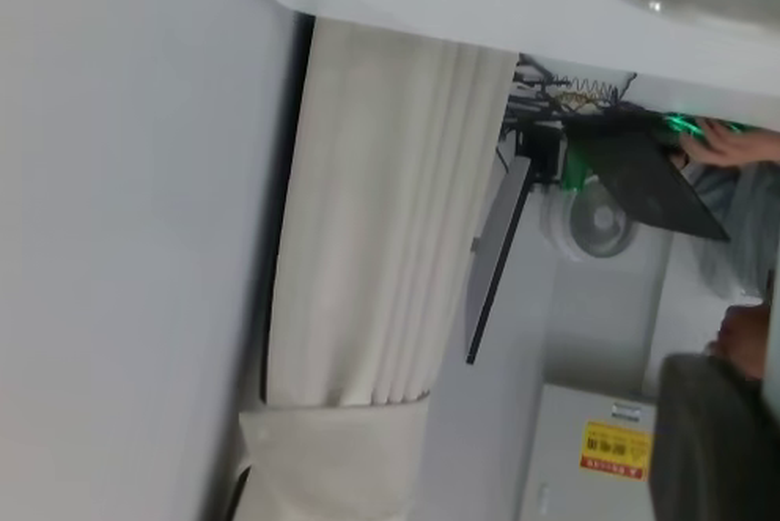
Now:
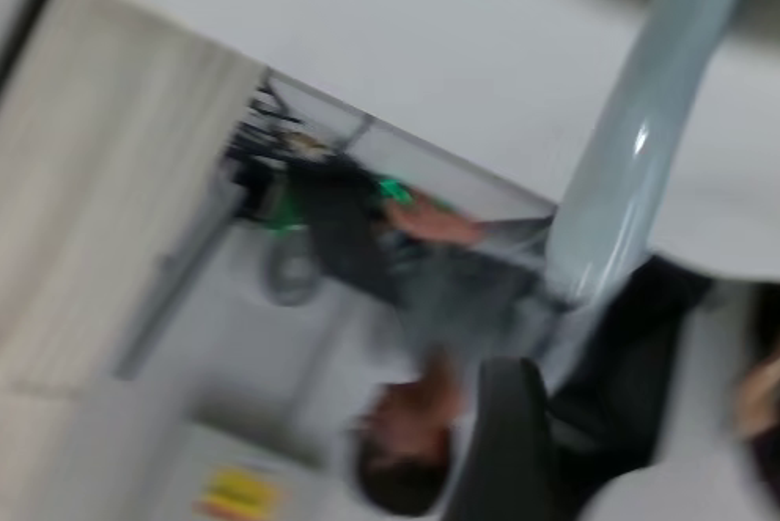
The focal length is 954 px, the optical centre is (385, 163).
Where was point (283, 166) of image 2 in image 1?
[562, 125]
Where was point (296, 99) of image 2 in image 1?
[555, 65]
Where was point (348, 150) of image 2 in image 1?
[622, 97]
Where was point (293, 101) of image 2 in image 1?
[553, 67]
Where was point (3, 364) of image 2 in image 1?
[363, 383]
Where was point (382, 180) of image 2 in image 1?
[667, 117]
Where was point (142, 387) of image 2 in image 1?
[489, 364]
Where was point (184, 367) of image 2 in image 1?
[523, 337]
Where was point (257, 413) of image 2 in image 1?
[605, 366]
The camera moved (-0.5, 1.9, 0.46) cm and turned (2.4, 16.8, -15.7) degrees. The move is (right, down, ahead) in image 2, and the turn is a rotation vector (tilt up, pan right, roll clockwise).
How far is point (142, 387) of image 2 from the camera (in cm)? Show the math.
Match in image 1: (489, 364)
Lens distortion: small
Corrected for the turn = (489, 364) rotated by (-2.4, -16.8, 15.7) degrees = (144, 393)
Disparity in y = 393 - 387 = 6 px, too small to triangulate
Estimated depth: about 329.5 cm
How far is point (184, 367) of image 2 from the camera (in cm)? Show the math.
Match in image 1: (523, 337)
Lens distortion: small
Corrected for the turn = (523, 337) rotated by (-2.4, -16.8, 15.7) degrees = (186, 373)
Disparity in y = 373 - 367 = 6 px, too small to triangulate
Estimated depth: about 331.7 cm
